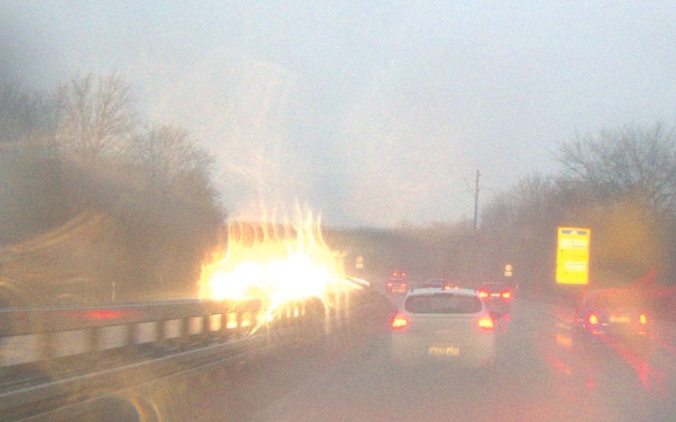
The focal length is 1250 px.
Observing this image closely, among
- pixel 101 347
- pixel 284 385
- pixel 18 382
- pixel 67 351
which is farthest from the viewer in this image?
pixel 284 385

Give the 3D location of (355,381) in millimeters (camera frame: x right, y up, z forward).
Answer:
(251, -2373, 18310)

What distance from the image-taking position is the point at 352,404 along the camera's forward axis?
60.6 feet

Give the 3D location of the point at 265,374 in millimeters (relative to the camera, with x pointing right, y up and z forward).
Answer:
(-1132, -2453, 19916)

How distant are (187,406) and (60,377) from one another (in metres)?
3.89

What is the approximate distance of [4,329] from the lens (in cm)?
913

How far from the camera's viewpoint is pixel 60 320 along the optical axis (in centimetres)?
1037

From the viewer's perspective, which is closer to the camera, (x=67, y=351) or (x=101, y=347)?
(x=67, y=351)

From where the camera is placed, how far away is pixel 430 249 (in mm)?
18715

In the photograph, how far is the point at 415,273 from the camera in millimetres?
18526

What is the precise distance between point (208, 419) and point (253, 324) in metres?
8.38

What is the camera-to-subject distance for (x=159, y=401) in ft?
48.3

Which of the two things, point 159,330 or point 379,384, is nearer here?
point 159,330

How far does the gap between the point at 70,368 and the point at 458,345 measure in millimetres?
7714

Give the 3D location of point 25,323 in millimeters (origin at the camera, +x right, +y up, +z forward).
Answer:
(-2227, -780, 9346)

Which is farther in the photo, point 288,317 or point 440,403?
point 288,317

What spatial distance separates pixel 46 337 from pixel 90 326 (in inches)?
18.1

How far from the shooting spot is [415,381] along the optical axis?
18.4 m

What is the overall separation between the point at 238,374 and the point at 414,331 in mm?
3081

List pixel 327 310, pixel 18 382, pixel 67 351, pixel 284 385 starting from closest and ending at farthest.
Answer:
pixel 18 382
pixel 67 351
pixel 284 385
pixel 327 310

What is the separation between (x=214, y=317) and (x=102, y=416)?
5325 millimetres

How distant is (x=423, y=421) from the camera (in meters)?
18.4

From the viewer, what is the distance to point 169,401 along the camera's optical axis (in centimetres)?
1471
